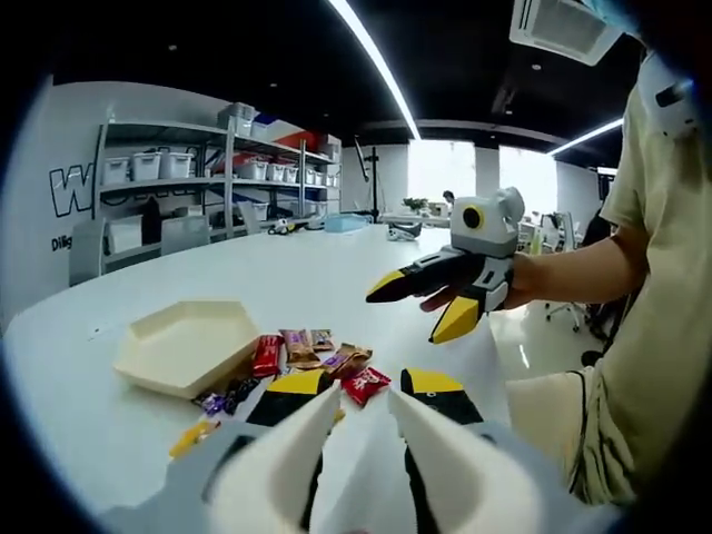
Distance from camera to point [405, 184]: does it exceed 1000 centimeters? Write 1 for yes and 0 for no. 0
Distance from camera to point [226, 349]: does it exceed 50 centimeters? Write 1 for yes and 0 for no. 0
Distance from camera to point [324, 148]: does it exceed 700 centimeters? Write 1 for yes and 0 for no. 0
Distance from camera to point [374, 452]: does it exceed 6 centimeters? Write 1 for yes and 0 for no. 1
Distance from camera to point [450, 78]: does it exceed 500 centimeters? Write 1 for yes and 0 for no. 0
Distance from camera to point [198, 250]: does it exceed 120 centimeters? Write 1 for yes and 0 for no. 0
